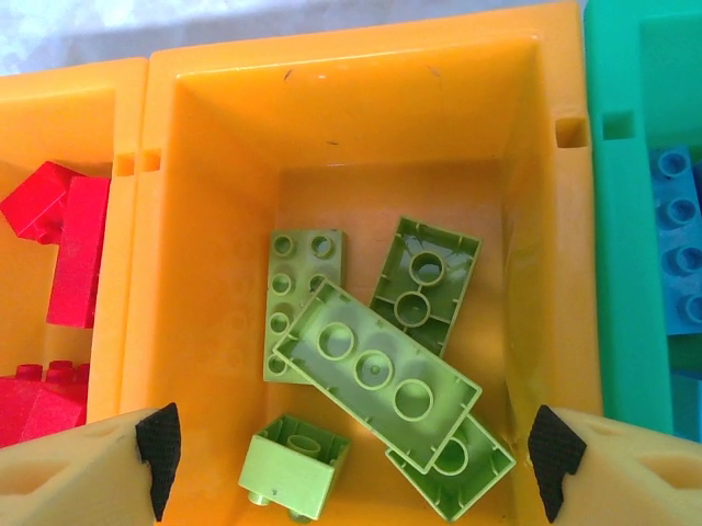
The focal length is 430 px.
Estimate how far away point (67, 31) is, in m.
0.24
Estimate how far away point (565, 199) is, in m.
0.10
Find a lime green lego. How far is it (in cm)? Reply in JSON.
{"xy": [293, 462], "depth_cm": 14.9}
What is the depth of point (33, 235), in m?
0.19
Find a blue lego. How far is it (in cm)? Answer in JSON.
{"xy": [678, 218], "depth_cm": 14.1}
